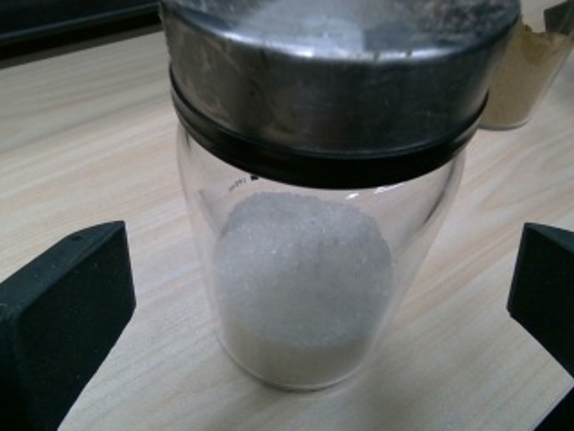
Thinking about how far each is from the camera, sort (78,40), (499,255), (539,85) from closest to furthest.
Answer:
1. (499,255)
2. (539,85)
3. (78,40)

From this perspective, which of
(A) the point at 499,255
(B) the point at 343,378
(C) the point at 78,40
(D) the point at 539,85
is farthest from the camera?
(C) the point at 78,40

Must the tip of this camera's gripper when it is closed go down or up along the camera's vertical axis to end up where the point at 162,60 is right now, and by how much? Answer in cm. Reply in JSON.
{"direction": "up", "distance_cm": 10.2}

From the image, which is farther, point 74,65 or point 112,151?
point 74,65

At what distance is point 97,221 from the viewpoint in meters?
0.15

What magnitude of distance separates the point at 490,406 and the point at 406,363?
1.02 inches

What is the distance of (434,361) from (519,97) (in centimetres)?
14.5

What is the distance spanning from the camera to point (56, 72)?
0.23 metres

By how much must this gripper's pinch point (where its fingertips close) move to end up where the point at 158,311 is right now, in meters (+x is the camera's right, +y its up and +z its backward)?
(-0.052, -0.025, -0.017)

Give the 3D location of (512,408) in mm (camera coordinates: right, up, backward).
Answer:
(66, -57, -114)

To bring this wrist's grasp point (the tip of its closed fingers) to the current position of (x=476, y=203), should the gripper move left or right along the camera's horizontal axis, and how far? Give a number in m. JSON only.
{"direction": "right", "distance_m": 0.073}

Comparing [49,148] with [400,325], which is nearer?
[400,325]

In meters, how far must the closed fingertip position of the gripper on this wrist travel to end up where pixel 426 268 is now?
0.06

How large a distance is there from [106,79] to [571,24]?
232mm

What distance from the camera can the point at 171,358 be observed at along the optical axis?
0.12 m

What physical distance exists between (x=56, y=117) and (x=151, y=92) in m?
0.05

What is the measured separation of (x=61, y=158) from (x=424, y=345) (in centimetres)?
17.0

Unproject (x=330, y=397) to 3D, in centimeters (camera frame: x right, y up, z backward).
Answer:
(1.3, -5.4, -11.5)

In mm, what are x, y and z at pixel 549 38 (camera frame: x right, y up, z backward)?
(117, 79, -172)

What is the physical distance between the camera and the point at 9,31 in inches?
9.90

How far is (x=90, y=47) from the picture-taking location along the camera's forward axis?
246 mm

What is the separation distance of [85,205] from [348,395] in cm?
12.5

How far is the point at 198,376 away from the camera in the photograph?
4.61 inches

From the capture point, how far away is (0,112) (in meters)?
0.20

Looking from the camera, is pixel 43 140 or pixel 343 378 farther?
pixel 43 140

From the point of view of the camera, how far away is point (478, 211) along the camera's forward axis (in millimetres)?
166

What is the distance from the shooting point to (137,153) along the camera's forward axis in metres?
0.18
